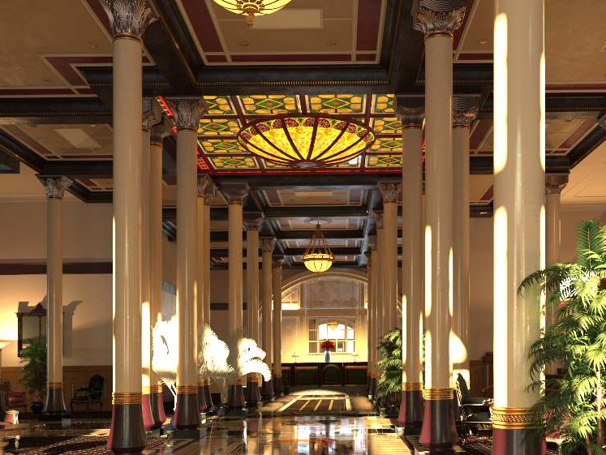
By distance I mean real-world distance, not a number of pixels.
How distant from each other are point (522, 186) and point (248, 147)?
37.5 ft

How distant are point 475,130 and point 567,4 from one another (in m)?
5.22

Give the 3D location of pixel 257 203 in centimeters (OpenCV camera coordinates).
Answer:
(-131, -65, 2093)

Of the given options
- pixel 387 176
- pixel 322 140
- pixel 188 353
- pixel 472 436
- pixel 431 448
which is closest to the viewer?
pixel 431 448

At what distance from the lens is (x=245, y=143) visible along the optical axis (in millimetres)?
15724

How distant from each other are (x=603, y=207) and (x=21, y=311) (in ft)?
59.7

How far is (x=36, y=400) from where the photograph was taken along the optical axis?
64.7 ft

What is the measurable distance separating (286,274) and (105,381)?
15.0 metres

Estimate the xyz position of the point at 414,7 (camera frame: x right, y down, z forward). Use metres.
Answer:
(1.41, -2.77, 9.70)

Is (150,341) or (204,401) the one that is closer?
(150,341)

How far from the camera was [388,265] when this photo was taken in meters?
17.9

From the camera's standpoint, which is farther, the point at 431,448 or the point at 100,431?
the point at 100,431

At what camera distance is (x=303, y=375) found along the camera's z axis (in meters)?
30.6

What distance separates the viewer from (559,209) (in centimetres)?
1748

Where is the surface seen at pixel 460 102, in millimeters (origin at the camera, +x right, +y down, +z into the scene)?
(2685, -2113, 12624)

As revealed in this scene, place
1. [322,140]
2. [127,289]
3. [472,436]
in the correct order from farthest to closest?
1. [322,140]
2. [472,436]
3. [127,289]

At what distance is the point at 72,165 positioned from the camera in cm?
1787

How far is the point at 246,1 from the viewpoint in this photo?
681 cm

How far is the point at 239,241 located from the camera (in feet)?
60.0

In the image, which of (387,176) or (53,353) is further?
(387,176)

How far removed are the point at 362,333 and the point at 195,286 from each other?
22.0 metres

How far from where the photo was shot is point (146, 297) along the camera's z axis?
12.5 metres

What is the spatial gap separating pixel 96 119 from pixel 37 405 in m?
9.44
